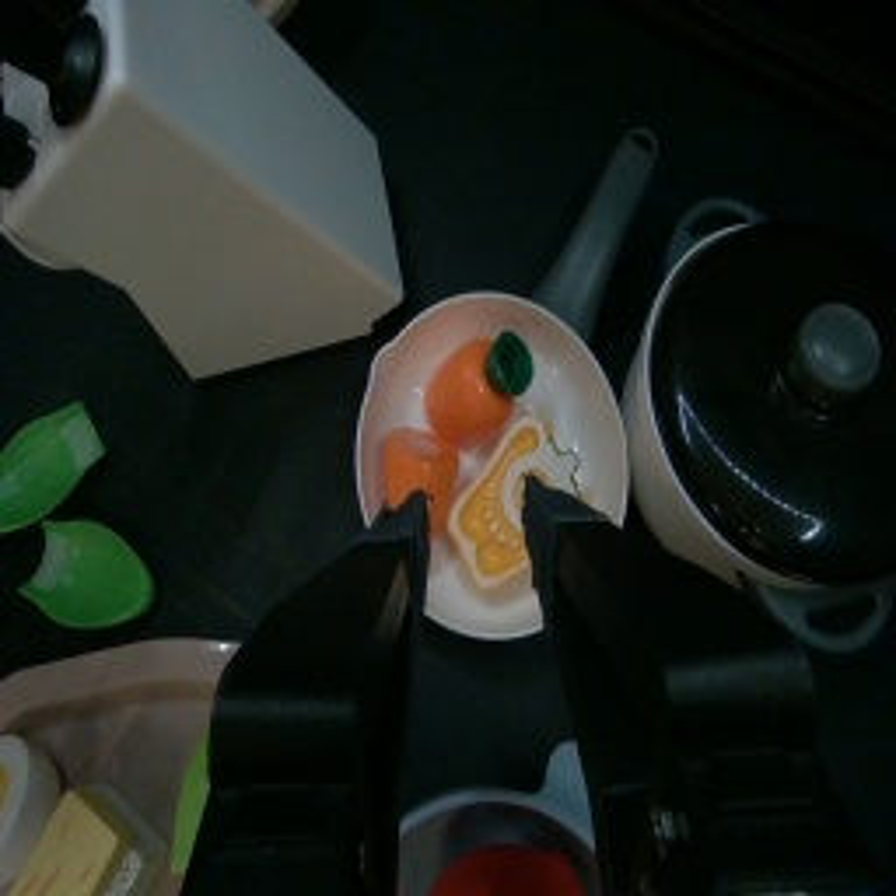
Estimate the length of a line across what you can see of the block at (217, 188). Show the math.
Real span ≈ 13.6 cm
Endpoints: (97, 99), (384, 312)
Span in pixels = √((384 − 97)² + (312 − 99)²) = 357 px
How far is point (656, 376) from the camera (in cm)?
22.1
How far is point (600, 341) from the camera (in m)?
0.29
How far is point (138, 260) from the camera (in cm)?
20.3
